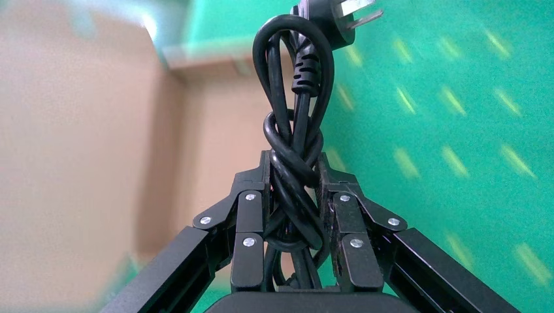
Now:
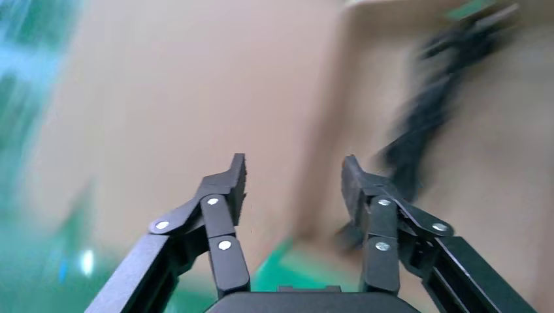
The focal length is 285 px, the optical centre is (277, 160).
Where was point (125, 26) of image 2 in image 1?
out of view
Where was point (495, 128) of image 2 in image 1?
hidden
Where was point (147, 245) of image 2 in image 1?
on the gripper
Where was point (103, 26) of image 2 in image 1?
out of view
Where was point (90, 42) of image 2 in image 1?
out of view
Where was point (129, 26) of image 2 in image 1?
out of view
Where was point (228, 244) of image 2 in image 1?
on the gripper
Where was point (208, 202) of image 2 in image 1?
on the gripper
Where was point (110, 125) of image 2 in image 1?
out of view
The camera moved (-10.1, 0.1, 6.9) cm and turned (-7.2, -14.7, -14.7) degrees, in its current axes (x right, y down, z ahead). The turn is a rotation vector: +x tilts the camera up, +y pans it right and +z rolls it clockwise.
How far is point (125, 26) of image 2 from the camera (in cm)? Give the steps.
Match in image 1: out of view, so can't triangulate
Depth ~ 58.3 cm
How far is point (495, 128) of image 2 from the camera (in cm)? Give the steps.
Match in image 1: hidden, so can't triangulate
Depth ~ 22.1 cm
